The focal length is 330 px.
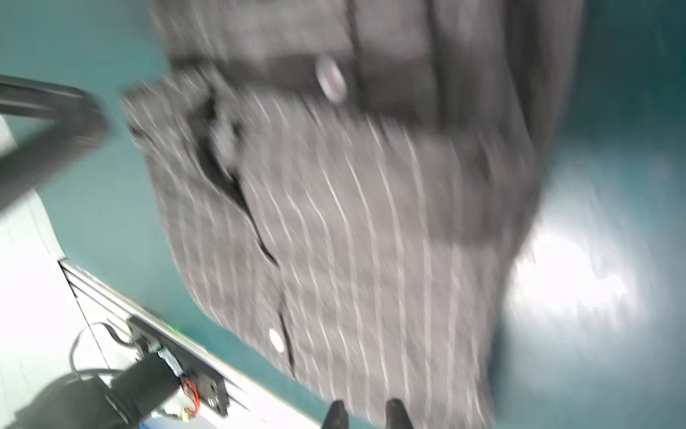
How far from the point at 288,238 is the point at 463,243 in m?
0.083

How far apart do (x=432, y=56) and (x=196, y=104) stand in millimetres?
136

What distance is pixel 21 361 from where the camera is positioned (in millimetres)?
582

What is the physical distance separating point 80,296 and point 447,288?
2.333 ft

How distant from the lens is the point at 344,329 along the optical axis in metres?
0.170

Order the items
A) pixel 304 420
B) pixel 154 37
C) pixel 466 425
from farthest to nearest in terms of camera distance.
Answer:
1. pixel 304 420
2. pixel 154 37
3. pixel 466 425

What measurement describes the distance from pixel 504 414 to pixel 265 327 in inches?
6.28

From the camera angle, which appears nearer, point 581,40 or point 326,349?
point 581,40

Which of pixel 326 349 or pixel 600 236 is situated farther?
pixel 326 349

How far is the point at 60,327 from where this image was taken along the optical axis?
617 millimetres

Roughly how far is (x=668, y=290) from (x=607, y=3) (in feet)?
0.331

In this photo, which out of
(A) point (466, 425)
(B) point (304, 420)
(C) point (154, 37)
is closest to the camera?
(A) point (466, 425)

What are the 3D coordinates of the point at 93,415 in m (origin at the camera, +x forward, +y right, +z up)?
(0.352, -0.263, -0.199)

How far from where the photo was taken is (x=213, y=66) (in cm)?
17.3

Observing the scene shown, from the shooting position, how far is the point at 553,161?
129mm

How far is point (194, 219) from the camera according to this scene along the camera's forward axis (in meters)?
0.236

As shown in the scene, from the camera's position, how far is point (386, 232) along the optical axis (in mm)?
131

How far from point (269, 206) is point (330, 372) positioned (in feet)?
0.328

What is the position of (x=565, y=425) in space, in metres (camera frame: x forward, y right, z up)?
(0.164, 0.117, -0.104)

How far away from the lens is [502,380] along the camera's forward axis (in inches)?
6.94

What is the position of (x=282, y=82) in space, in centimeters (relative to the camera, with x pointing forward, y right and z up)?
(14.2, -2.5, 5.1)

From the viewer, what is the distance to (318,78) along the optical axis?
0.431 feet

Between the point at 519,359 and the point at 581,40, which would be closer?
the point at 581,40
